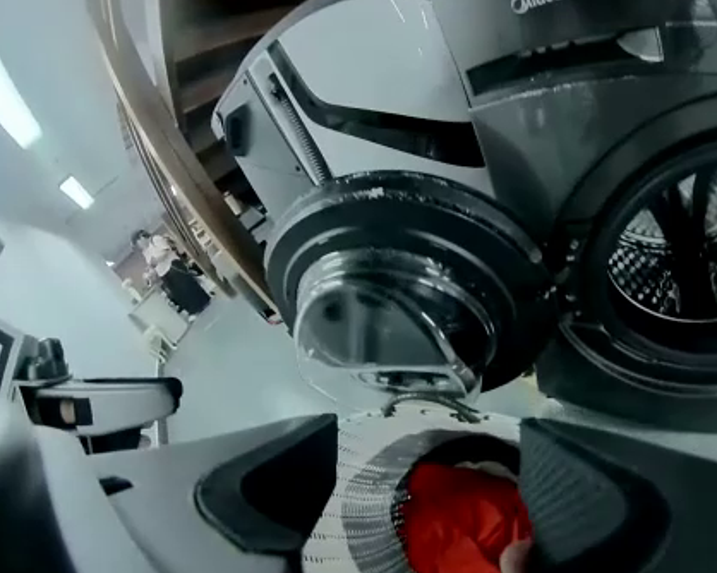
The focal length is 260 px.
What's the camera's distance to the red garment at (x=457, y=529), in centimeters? 36.0 centimeters.
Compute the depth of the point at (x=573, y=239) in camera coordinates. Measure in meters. 0.241 meters.
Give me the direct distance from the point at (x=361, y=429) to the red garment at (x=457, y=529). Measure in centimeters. 29.6 centimeters.
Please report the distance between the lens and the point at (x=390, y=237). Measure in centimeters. 28.8 centimeters.
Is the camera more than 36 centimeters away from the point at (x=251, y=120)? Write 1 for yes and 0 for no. 1
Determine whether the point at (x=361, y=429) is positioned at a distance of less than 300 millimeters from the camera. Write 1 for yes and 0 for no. 0
